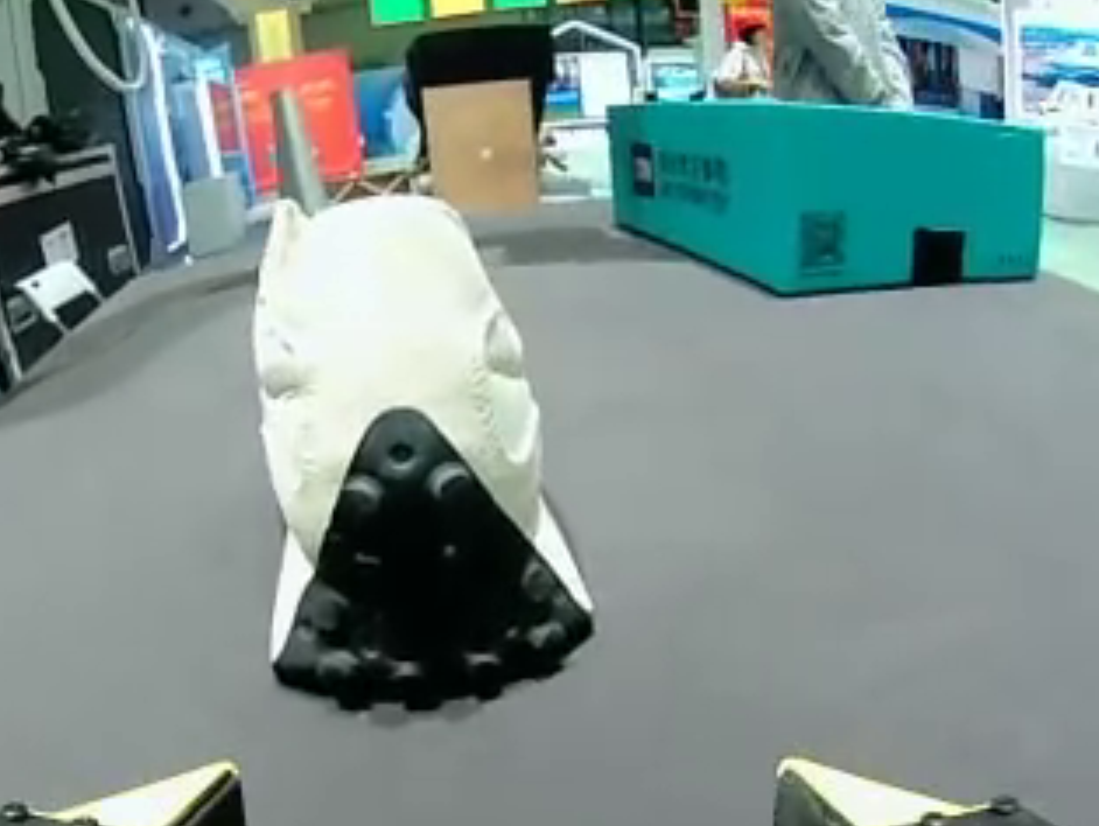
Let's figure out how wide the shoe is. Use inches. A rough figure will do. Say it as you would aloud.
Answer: Three inches
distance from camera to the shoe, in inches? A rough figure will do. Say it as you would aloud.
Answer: Six inches
